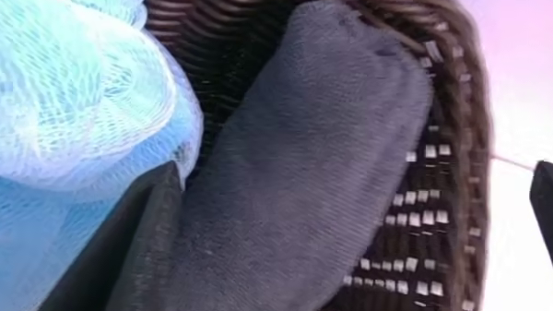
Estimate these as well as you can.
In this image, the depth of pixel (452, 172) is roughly 203 mm.
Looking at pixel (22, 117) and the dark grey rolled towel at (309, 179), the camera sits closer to pixel (22, 117).
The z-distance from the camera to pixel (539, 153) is 329 mm.
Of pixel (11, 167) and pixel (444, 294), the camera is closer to pixel (11, 167).
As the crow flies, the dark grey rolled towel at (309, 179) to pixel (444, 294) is 58 mm.
